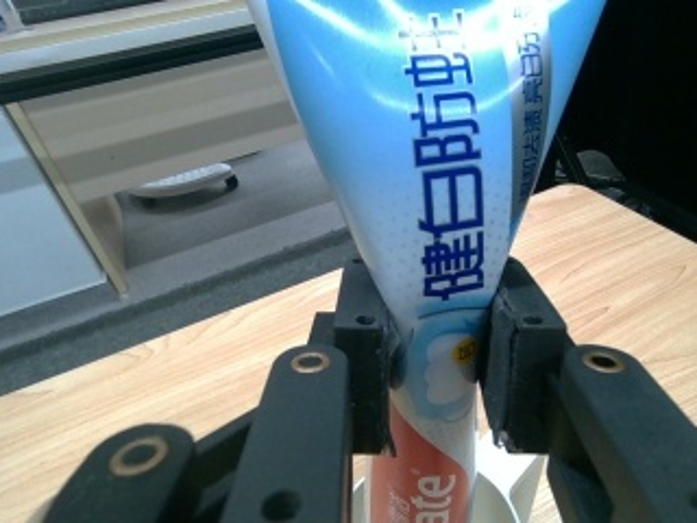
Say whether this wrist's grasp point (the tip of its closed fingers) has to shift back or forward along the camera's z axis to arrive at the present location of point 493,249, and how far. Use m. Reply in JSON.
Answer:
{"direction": "back", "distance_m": 0.034}

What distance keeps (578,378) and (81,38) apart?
142.3 cm

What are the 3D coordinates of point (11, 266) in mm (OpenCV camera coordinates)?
(-944, 15, 1392)

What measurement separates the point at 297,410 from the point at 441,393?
3.8 centimetres

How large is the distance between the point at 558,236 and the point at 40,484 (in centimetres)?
49.1

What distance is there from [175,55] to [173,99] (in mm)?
340

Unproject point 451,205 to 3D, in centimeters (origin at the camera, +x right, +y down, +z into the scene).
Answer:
(1.6, -0.9, 7.4)

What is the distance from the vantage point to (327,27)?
6.6cm

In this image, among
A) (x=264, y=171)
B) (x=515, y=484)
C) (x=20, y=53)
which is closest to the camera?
(x=515, y=484)

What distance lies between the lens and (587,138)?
1622 millimetres

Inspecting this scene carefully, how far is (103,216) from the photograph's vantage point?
1684 millimetres

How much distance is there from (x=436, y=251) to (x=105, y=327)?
1592 mm

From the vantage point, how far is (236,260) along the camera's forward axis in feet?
5.429

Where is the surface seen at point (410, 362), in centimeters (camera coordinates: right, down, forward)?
(1.2, 1.9, 8.7)

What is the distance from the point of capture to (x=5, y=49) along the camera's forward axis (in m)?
1.146

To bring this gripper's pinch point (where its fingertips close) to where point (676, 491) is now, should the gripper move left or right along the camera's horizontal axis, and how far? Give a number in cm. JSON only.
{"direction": "right", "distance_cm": 1.6}

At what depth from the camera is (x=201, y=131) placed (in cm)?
143.6

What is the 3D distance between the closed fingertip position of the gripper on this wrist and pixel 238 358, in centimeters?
32.8

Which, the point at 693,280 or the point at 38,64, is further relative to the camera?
the point at 38,64

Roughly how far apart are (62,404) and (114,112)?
44.09 inches

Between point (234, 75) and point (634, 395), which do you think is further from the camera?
point (234, 75)

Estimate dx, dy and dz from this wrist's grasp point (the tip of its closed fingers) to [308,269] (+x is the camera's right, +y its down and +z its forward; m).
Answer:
(-0.146, 0.018, 1.454)

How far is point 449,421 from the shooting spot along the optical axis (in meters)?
0.093

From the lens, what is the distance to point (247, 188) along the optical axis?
209.6cm

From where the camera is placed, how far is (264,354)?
1.350 ft

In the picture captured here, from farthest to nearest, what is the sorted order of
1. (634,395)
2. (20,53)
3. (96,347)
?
1. (96,347)
2. (20,53)
3. (634,395)

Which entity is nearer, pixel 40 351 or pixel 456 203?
pixel 456 203
